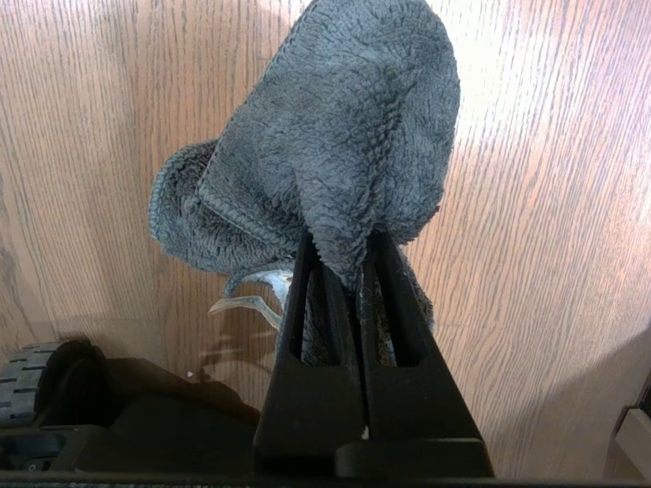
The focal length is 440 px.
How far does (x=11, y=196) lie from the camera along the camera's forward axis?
1.485 ft

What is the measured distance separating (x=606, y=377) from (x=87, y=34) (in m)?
0.705

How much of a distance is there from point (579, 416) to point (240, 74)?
602 millimetres

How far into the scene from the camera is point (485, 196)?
0.469 metres

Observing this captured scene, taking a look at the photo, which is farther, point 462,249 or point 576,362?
point 576,362

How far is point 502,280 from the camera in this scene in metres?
0.511

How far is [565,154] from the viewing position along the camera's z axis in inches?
17.83

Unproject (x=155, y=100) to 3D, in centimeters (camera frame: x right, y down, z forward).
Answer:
(-16.6, -14.0, 41.8)

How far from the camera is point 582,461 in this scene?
2.063ft

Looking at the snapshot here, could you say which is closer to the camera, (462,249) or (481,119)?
(481,119)

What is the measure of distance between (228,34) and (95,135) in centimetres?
16.7

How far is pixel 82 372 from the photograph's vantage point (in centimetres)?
49.0

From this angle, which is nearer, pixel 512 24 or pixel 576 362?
pixel 512 24

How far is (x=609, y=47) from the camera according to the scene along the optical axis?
0.413 m

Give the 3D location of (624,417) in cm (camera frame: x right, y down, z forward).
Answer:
(39.8, 23.2, 59.3)

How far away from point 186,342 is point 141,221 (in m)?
0.161

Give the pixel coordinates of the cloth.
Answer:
(340,135)

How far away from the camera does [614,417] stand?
595 millimetres
